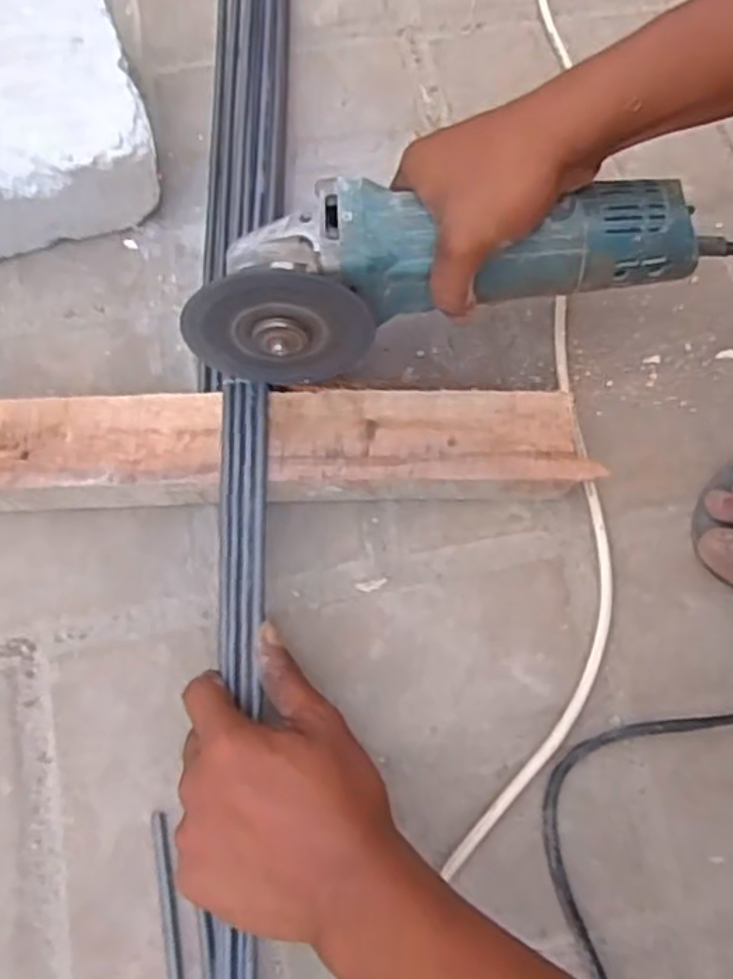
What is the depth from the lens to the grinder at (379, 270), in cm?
44.4
